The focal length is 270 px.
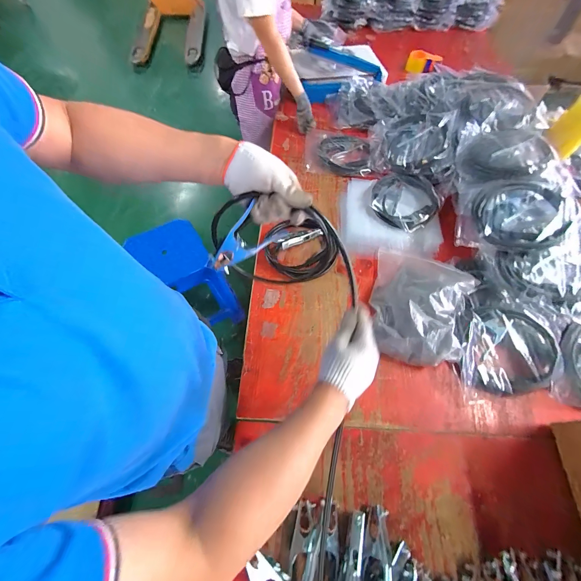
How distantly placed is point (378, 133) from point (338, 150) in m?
0.169

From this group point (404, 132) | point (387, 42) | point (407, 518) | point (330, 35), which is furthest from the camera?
point (387, 42)

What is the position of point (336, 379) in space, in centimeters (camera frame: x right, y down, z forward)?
(6.8, 13.3, 40.5)

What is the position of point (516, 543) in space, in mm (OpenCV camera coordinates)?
(436, 488, 524)

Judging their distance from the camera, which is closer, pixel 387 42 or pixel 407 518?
pixel 407 518

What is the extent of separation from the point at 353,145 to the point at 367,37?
1.080 meters

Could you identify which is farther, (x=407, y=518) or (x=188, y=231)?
(x=188, y=231)

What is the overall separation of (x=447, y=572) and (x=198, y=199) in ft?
6.453

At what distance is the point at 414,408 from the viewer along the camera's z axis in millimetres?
657

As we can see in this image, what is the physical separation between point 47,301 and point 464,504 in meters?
0.807

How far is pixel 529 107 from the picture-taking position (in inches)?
38.57

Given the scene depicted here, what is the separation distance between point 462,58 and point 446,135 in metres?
1.131

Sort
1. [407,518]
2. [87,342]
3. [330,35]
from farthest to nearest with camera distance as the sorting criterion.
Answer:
[330,35] > [407,518] > [87,342]

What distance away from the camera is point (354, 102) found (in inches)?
45.39

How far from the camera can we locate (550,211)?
786 mm

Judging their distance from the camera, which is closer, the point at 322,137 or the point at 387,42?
the point at 322,137

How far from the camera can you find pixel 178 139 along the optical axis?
395 mm

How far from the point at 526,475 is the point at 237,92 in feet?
5.159

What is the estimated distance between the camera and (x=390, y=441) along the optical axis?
620 mm

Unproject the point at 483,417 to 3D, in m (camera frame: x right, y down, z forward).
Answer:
(0.468, 0.309, 0.657)

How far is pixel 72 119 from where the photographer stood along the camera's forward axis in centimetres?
35.3

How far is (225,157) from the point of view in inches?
15.94

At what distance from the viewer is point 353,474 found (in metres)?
0.583
